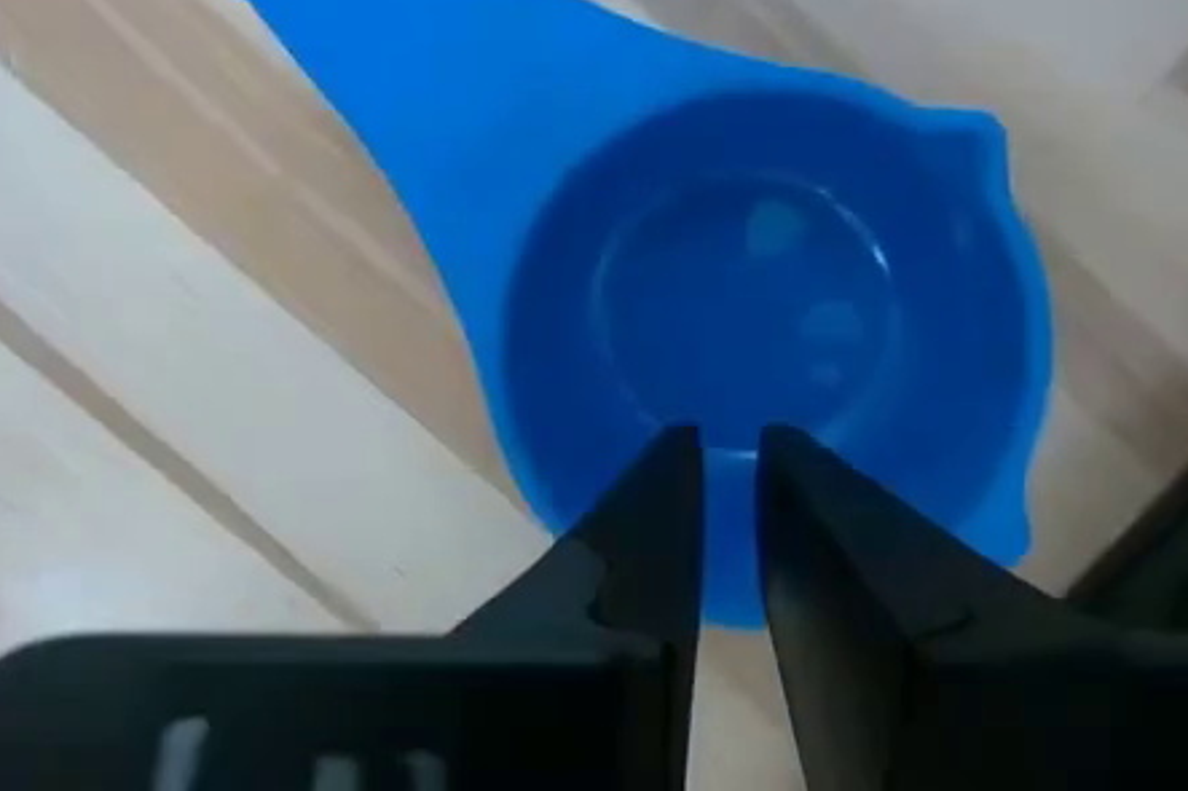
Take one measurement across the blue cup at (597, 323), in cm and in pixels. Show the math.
Actual span ≈ 6.6 cm
Opposite edges: (525, 493), (715, 52)
Span in pixels = √((715 − 525)² + (493 − 52)²) = 480 px
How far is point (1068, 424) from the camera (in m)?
0.176
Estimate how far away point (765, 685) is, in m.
0.185
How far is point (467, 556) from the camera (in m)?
0.180
